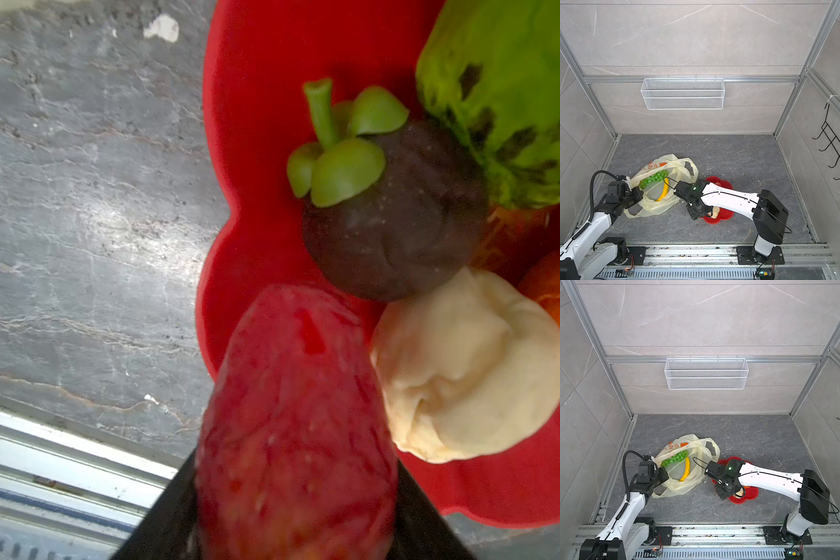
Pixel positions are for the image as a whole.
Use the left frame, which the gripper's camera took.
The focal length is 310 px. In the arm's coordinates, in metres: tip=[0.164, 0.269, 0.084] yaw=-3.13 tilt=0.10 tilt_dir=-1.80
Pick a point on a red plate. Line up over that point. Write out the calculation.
Red plate: pixel (255, 145)
Where the gripper would land: (289, 326)
Offset right in the picture: about -0.011 m
Offset up in the picture: about 0.082 m
Picture right, in the arm's axes = (cos(yaw), sin(yaw)) = (cos(-3.13), sin(-3.13)) = (-1.000, -0.012)
Picture up, in the arm's axes = (-sin(yaw), cos(yaw)) = (0.012, -1.000)
Move = offset right * picture right + offset up * picture up = -0.011 * (-1.000, -0.012) + 0.082 * (0.012, -1.000) = (0.012, -0.082) m
New position = tip + move = (0.164, 0.269) + (0.012, -0.082) = (0.176, 0.187) m
Length of the move = sqrt(0.012^2 + (-0.082)^2) = 0.083 m
Lined up before moving (within 0.02 m)? 0.083 >= 0.02, so no
